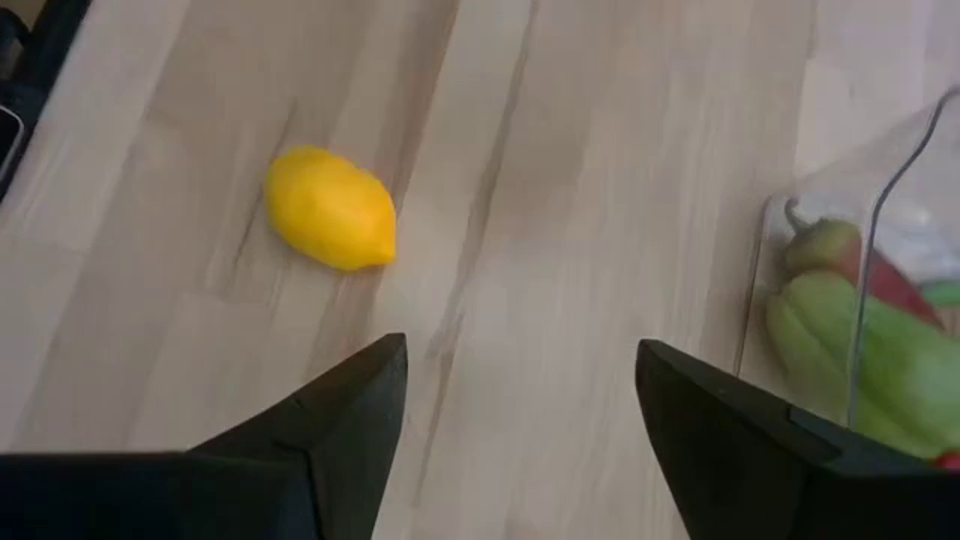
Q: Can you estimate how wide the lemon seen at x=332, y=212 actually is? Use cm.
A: Approx. 6.4 centimetres.
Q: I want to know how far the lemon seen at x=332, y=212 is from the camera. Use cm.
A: Approx. 21.5 centimetres.
